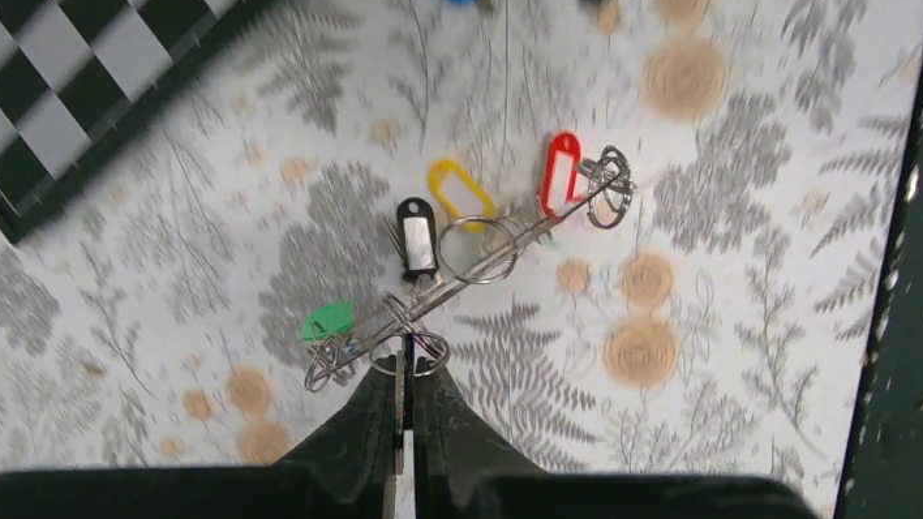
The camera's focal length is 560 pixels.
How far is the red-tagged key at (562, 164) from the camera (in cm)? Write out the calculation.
True size ≈ 4.6 cm
Edge pixels: (553, 218), (568, 132)
Size in the image = √((568 - 553)² + (218 - 132)²) = 87 px
Distance from the camera = focal length × true size / size in the image = 560 × 4.6 / 87 = 29.6 cm
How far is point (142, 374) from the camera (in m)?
0.370
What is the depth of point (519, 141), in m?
0.309
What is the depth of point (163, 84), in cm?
31.8
